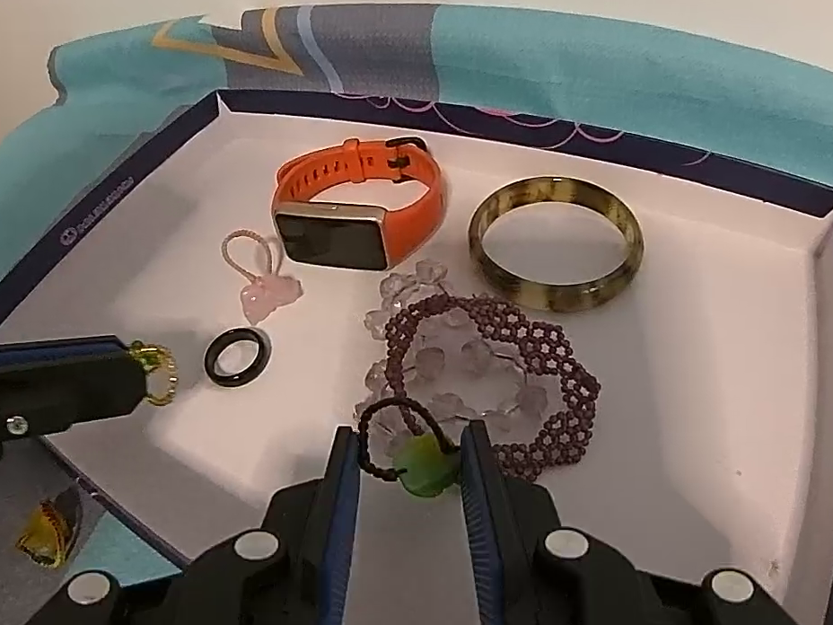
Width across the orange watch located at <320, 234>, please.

62 mm.

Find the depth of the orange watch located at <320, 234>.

190 mm.

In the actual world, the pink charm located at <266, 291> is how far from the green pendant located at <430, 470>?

103 mm.

